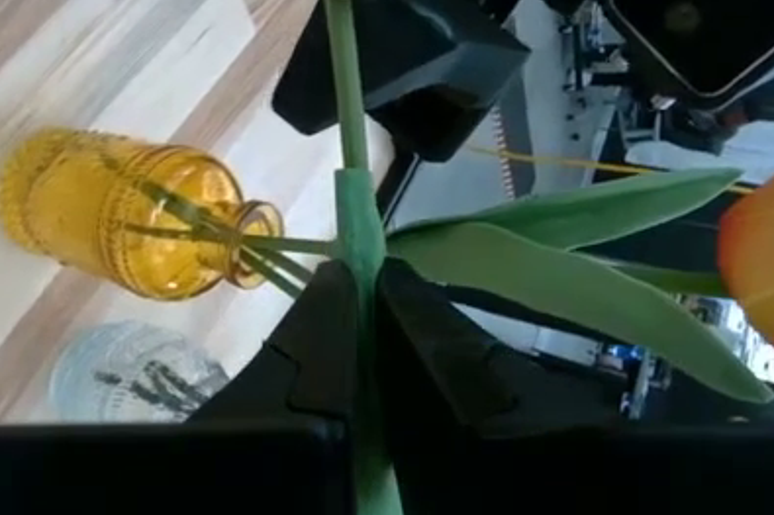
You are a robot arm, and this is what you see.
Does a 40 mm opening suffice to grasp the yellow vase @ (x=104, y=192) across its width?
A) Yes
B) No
B
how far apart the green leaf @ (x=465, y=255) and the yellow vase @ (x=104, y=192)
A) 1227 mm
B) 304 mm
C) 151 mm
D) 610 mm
C
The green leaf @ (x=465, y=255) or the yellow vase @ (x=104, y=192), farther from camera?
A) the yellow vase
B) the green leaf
A
